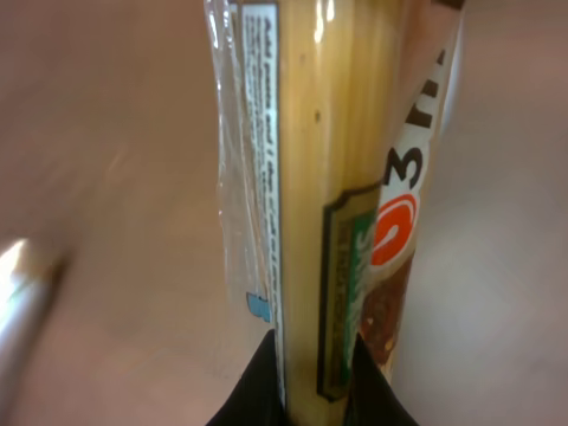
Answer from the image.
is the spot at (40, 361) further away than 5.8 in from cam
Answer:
Yep
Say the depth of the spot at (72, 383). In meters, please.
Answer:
0.321 m or so.
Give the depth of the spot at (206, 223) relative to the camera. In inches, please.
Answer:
The depth is 13.3 in.
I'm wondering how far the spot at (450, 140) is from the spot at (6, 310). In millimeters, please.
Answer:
About 413 mm apart.
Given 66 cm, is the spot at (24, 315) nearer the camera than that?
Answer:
Yep
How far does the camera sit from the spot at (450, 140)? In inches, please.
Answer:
The depth is 12.0 in.
